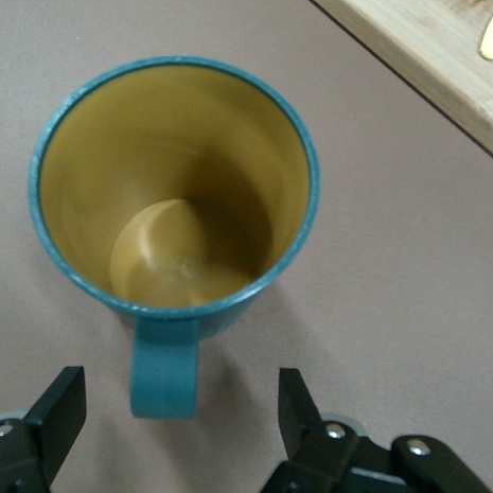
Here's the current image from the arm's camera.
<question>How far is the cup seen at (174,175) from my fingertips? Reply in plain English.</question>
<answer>The separation between the fingertips and the cup seen at (174,175) measures 96 mm.</answer>
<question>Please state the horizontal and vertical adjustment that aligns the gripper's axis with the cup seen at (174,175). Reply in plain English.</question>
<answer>In the end effector's frame, pointing the fingers straight at the cup seen at (174,175) calls for a shift of 5 mm left and 91 mm up.</answer>
